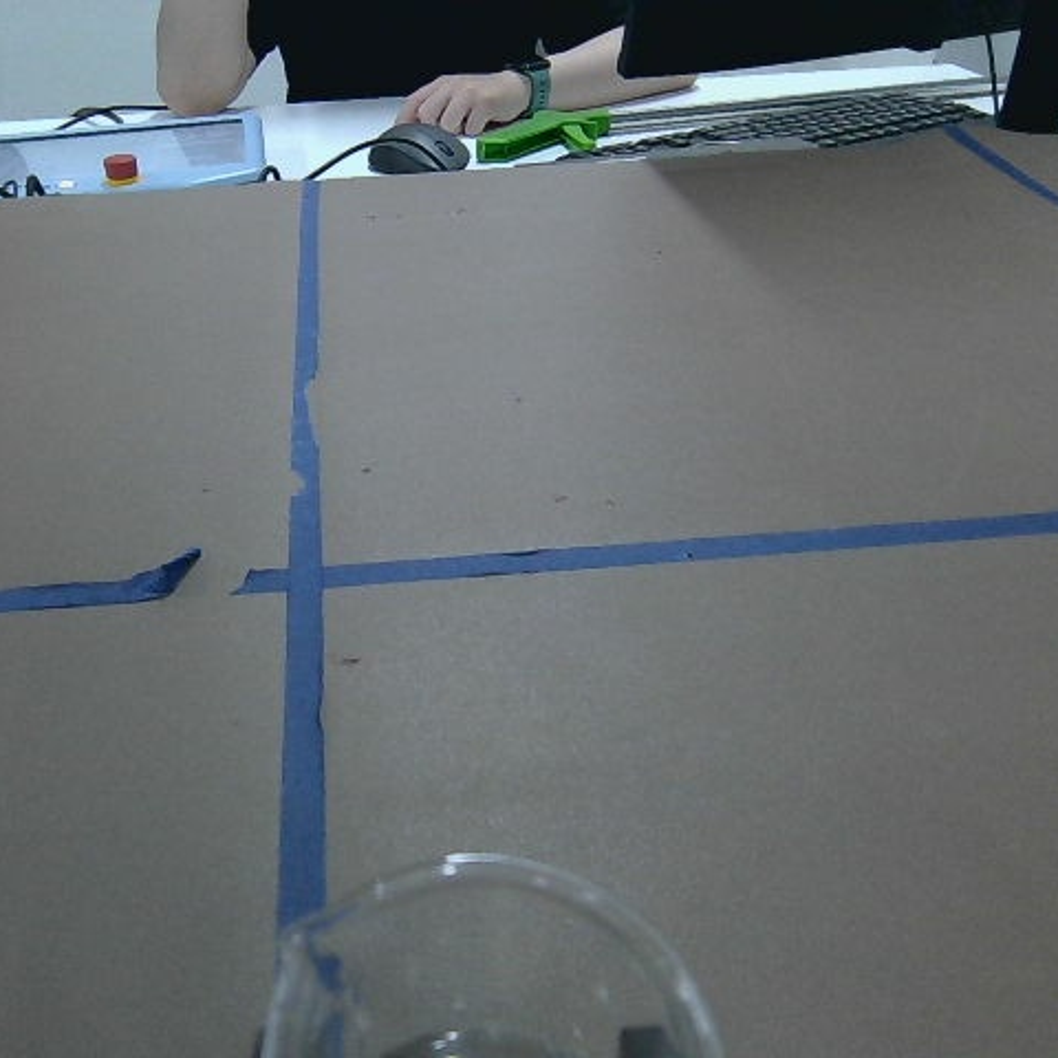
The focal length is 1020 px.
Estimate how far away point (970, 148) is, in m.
0.619
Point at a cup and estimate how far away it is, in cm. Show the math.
Pixel: (474, 953)
Edges: (278, 955), (677, 955)
Size in pixels = 677 − 278 = 399 px
True size ≈ 7.7 cm
Depth = focal length × true size ÷ size in pixels = 1020 × 7.7 ÷ 399 = 19.7 cm
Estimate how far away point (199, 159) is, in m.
0.945
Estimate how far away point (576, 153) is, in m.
0.990
